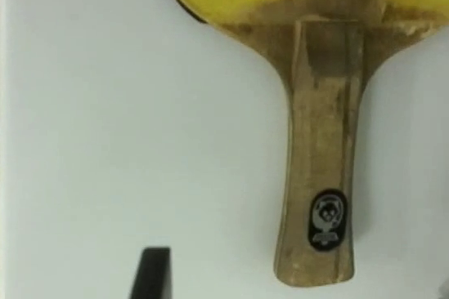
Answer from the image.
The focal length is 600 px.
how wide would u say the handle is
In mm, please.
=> 24 millimetres.
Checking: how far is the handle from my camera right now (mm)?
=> 234 millimetres.
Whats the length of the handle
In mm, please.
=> 101 millimetres.
